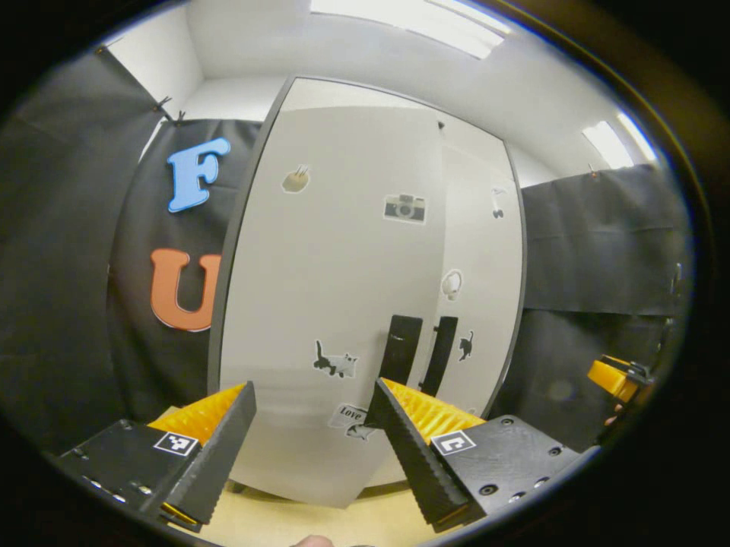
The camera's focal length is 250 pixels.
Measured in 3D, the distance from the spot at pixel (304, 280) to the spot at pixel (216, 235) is 25 inches.
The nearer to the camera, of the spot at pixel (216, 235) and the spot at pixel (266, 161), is the spot at pixel (266, 161).
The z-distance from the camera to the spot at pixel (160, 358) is 23 inches.
